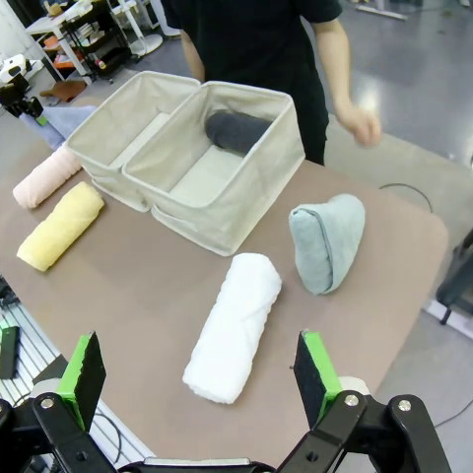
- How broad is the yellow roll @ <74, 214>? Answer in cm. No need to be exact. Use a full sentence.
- The estimated width of the yellow roll @ <74, 214> is 8 cm.
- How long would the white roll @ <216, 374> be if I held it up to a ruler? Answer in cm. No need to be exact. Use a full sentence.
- From one end to the other, the white roll @ <216, 374> is roughly 22 cm.
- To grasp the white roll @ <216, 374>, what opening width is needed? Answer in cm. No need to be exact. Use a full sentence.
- The width across the white roll @ <216, 374> works out to 8 cm.
